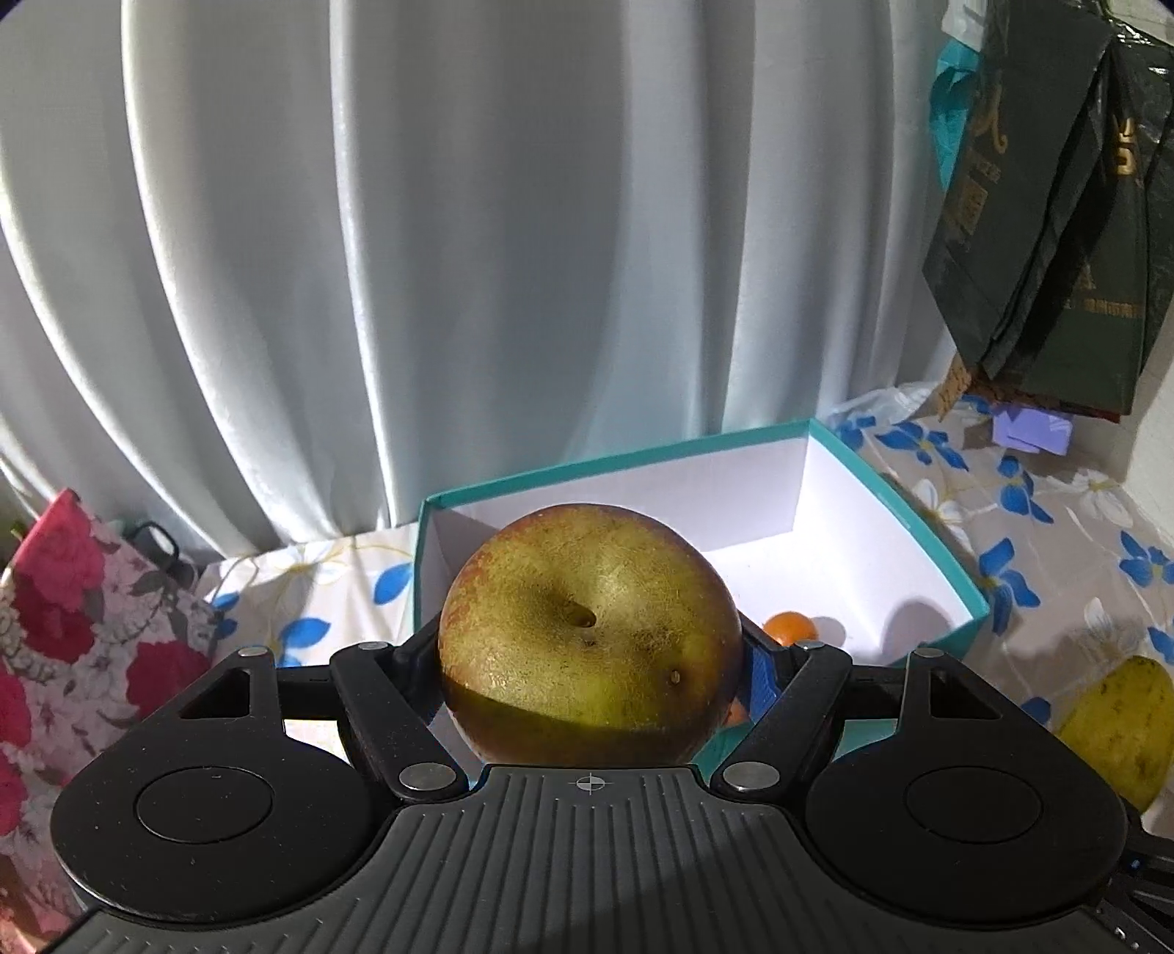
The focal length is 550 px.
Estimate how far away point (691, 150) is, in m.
0.380
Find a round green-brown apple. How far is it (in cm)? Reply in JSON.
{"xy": [593, 637], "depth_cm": 9.9}
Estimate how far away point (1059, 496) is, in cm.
42.1
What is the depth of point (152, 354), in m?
0.354
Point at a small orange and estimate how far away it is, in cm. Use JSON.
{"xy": [792, 624], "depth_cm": 31.7}
